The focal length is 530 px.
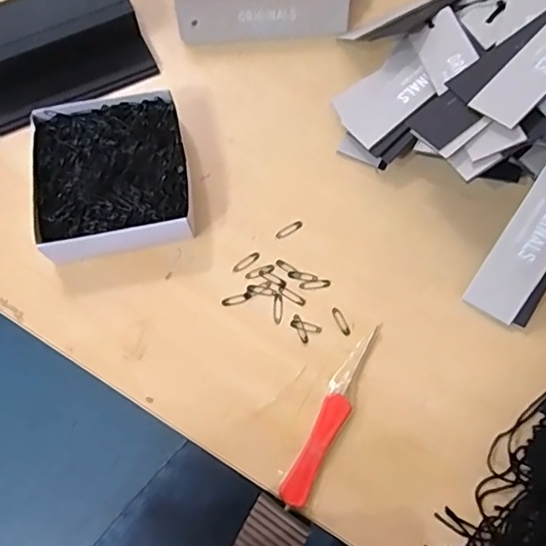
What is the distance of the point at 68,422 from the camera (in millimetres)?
1016

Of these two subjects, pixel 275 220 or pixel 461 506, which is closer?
pixel 461 506

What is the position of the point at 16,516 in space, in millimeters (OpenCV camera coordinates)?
(-469, 445, 977)

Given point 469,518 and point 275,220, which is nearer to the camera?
point 469,518

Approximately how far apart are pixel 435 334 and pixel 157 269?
0.592 feet

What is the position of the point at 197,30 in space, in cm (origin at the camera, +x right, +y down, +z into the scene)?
(-5.7, -18.3, 40.2)

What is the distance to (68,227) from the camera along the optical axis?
0.335m

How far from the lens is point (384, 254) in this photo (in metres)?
0.346

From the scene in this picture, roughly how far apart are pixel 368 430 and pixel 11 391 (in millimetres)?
911

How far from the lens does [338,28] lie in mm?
406

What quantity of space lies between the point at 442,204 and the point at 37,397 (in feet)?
3.003

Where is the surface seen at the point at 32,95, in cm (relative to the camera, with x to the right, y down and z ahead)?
(-17.5, -12.9, 38.7)

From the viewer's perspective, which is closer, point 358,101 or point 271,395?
point 271,395

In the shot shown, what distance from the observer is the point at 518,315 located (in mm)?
320

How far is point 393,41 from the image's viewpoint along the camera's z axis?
40.4cm

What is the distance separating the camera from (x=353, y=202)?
35.9cm

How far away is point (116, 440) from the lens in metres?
0.991

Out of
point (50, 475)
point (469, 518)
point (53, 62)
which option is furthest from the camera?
point (50, 475)

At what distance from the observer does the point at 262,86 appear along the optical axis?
0.398 metres

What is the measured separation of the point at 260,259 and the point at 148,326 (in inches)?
3.25

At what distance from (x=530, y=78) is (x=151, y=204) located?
0.241 m

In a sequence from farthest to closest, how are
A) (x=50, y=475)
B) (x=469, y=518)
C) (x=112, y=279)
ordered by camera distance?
(x=50, y=475), (x=112, y=279), (x=469, y=518)

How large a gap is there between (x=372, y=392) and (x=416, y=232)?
0.110 meters
